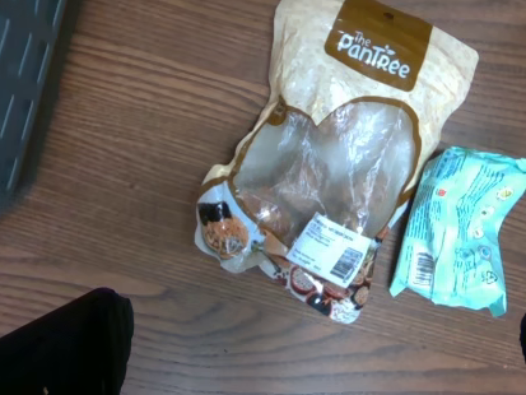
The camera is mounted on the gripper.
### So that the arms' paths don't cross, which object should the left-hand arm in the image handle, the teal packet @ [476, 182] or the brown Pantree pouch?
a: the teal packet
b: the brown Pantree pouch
b

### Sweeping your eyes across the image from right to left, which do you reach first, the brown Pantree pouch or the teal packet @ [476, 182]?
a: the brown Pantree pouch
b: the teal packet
b

